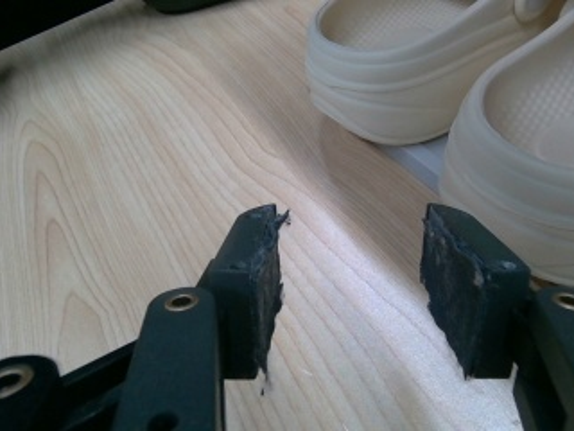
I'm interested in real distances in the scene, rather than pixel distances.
The point at (406, 313) from the point at (485, 306), distance?
About 8.9 centimetres
Is the point at (406, 313) or the point at (106, 302) the nearer one?
The point at (406, 313)
Give me the range from the camera to the point at (214, 209).
About 21.6 centimetres
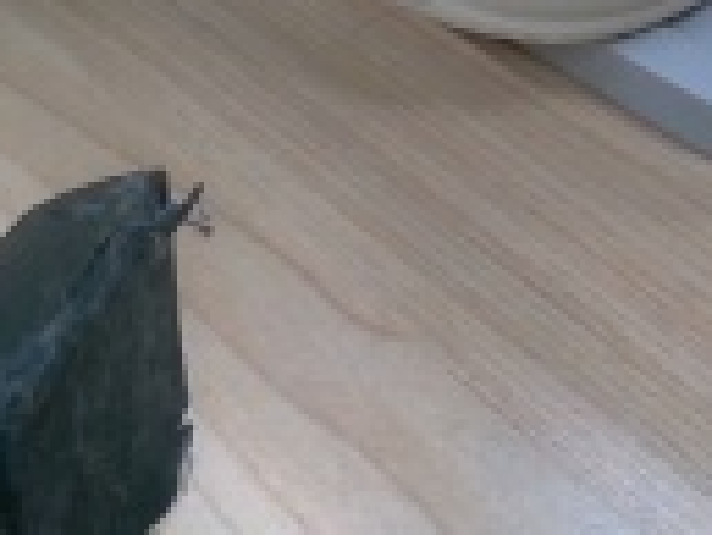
The point at (460, 46) from the point at (223, 526), distance?
About 8.9 centimetres
Is the point at (516, 63) or the point at (223, 526) the nearer one?
The point at (223, 526)
Give me the range from the camera to the point at (91, 328).
About 8.3 centimetres
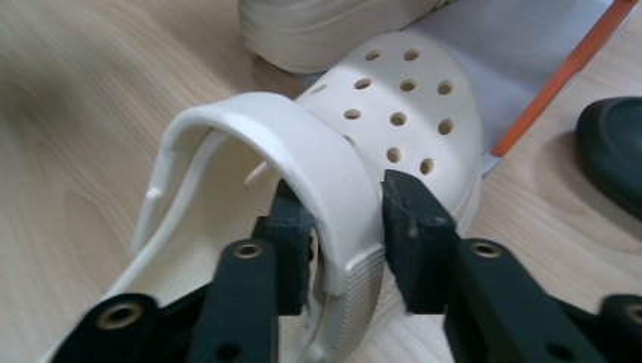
The point at (26, 21) from the point at (545, 121), distance?
About 46.5 centimetres
Is the point at (406, 236) or the point at (520, 103) the nearer one?
The point at (406, 236)
Give me the range from the camera to the point at (177, 177).
About 12.8 centimetres
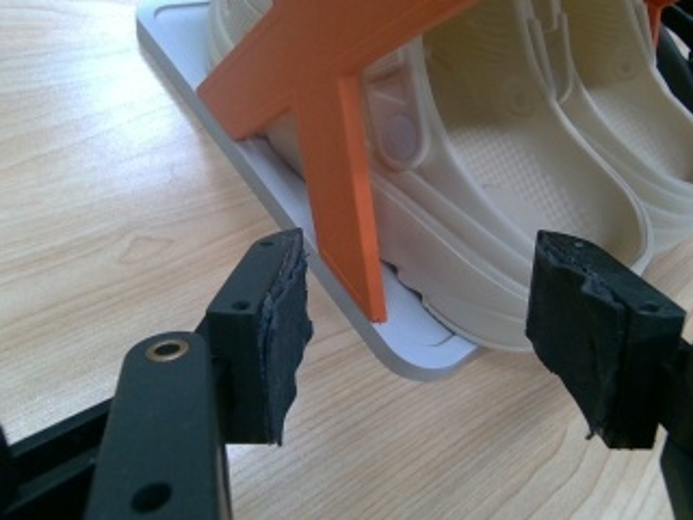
The point at (321, 237) from the point at (1, 323), distance?
About 11.2 centimetres
Is the point at (674, 198) or the point at (486, 289) the nearer one?
The point at (486, 289)
Give me the range from the camera to the point at (637, 133).
About 25.4 centimetres
